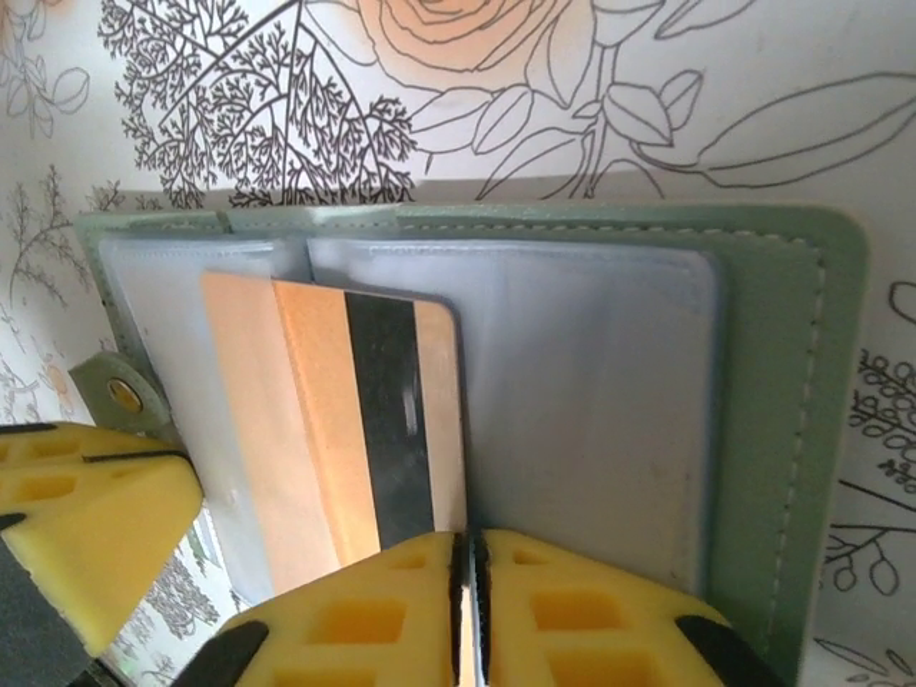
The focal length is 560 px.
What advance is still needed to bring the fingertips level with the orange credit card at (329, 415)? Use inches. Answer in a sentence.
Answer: The orange credit card at (329, 415) lies ahead of the gripper tips, along the gripper axis, by 0.7 in.
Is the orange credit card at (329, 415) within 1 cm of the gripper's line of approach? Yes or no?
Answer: No
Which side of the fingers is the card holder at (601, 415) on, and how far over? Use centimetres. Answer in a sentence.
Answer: The arm's lateral step to align the jaws with the card holder at (601, 415) is 1.7 cm to the right.
